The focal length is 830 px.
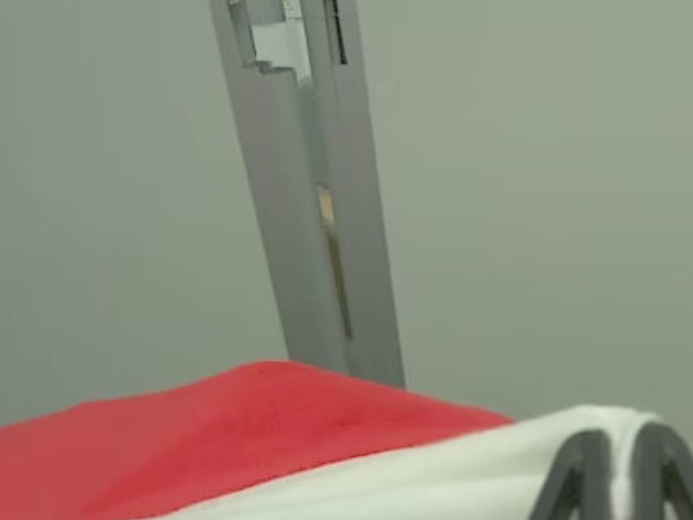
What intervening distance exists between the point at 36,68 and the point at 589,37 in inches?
12.57

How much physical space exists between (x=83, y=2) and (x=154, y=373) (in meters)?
0.233

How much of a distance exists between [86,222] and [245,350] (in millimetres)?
122

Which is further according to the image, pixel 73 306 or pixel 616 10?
pixel 73 306

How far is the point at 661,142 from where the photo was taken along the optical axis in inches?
19.85

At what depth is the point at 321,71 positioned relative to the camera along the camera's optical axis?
537 mm

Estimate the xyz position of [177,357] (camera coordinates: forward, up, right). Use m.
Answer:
(0.611, -0.068, -0.110)

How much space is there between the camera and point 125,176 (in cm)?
57.4

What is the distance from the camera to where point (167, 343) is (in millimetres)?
608

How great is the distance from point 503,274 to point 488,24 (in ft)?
0.508

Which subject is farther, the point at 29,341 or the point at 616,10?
the point at 29,341

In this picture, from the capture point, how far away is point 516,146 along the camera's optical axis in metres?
0.525

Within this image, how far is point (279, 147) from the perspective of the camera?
557 mm

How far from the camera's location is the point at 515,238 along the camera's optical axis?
546 millimetres

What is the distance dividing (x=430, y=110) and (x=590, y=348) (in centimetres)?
19.0

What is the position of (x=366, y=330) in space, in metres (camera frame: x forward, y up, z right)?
(0.589, -0.048, 0.013)

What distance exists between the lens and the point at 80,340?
617 mm

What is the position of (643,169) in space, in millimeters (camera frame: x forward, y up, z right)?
(512, 60, 183)

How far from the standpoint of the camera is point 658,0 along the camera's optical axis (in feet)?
1.575

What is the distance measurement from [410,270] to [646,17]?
0.217m
